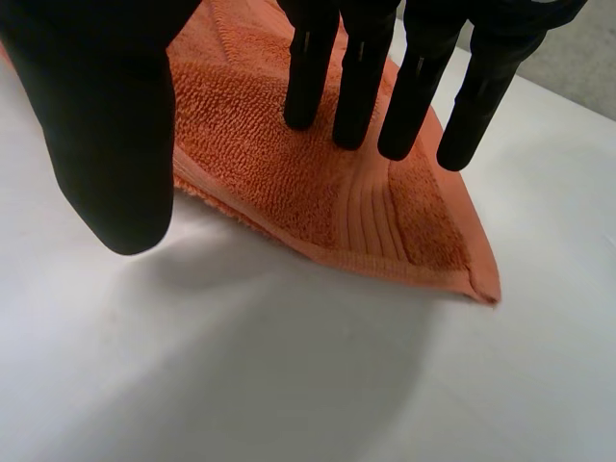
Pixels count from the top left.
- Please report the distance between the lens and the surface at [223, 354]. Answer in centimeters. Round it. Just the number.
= 13
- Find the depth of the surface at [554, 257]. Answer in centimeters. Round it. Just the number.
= 20
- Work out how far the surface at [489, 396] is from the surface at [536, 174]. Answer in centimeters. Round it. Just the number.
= 19
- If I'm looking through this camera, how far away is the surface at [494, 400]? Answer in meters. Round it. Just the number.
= 0.14
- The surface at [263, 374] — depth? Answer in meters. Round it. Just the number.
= 0.13
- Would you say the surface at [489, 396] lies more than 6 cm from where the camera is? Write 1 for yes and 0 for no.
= 1
